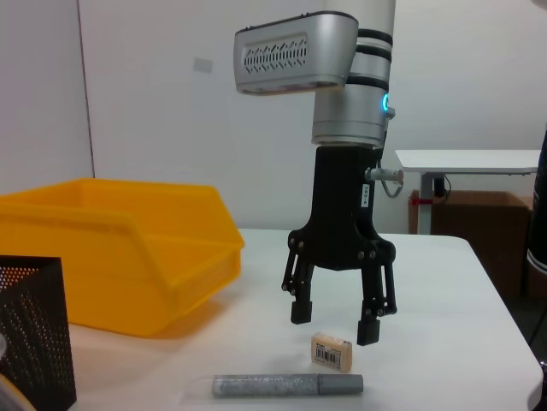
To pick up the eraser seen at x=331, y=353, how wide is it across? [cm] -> 3.4
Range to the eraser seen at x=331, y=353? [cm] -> 41.5
